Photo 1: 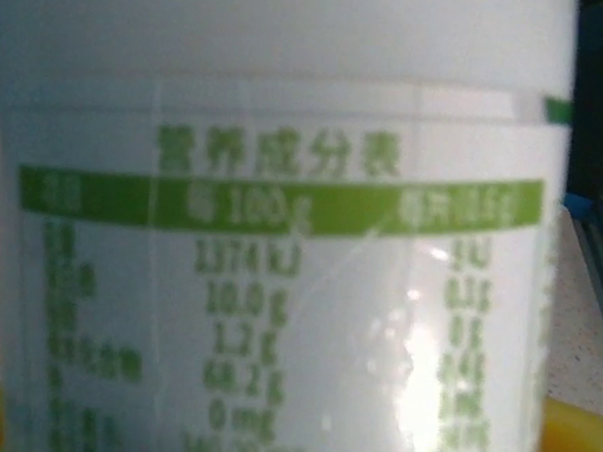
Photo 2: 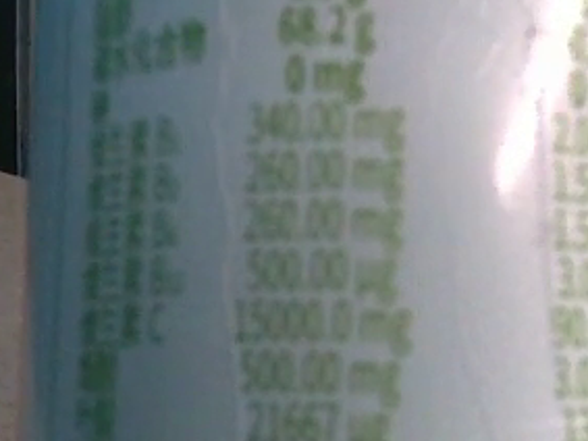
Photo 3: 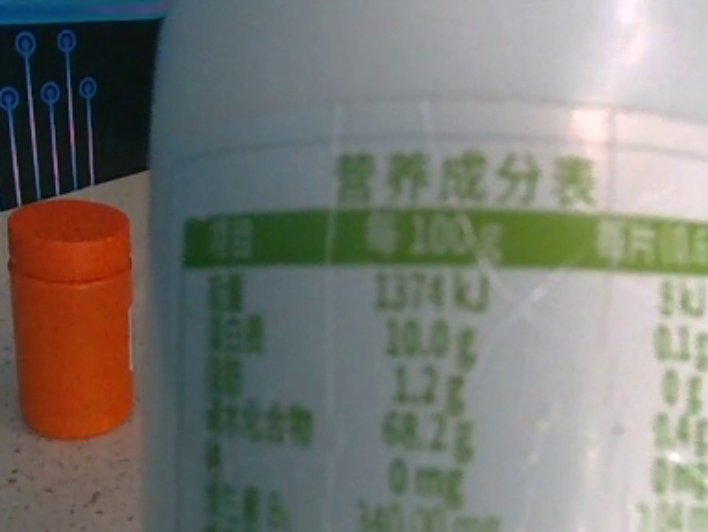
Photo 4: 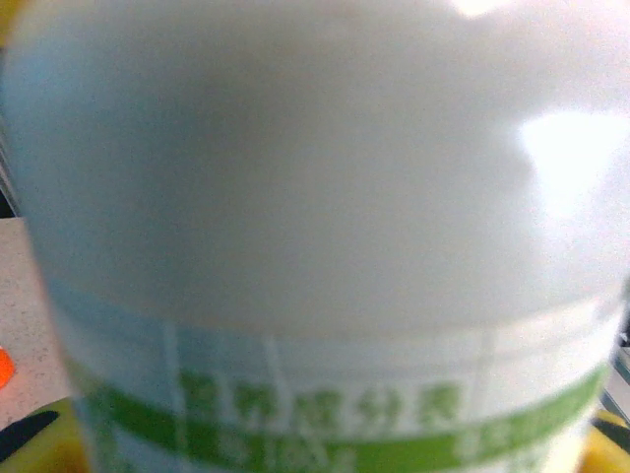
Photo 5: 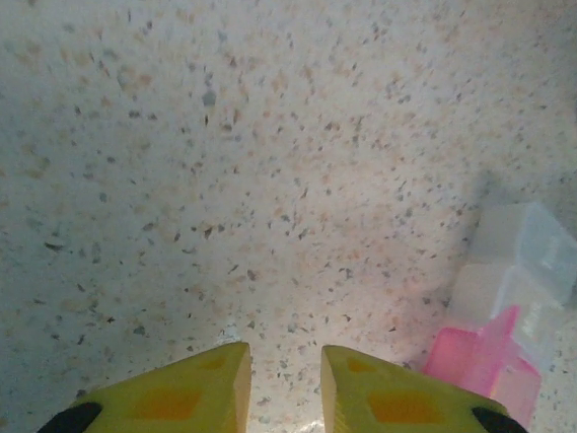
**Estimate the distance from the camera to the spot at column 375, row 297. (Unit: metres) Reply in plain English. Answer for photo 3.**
It's about 0.044 m away.

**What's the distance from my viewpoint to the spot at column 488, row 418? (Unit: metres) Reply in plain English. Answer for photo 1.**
The camera is 0.050 m from the spot at column 488, row 418.

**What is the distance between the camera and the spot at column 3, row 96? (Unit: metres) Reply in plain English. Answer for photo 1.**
About 0.046 m.

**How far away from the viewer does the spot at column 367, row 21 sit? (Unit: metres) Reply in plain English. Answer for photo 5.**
Maybe 0.149 m.

